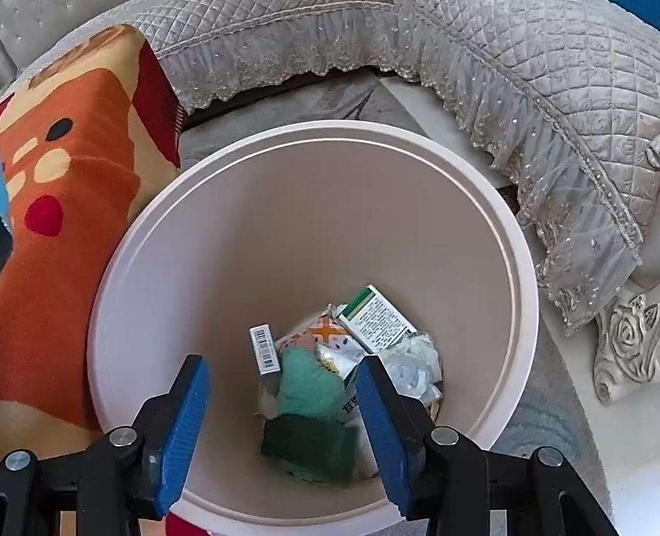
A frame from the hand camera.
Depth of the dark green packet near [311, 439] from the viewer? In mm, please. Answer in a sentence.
Its depth is about 293 mm.

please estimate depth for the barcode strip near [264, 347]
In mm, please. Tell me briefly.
319 mm or so.

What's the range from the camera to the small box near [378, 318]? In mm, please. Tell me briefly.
About 385 mm from the camera.

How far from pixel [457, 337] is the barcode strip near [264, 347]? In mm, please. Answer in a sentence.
They're about 169 mm apart.

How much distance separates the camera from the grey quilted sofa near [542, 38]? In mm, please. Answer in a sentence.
It's roughly 394 mm from the lens.

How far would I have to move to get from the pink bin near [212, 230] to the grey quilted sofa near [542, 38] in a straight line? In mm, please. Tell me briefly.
Around 520 mm.

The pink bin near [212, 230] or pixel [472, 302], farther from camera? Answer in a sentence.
The pink bin near [212, 230] is further away.

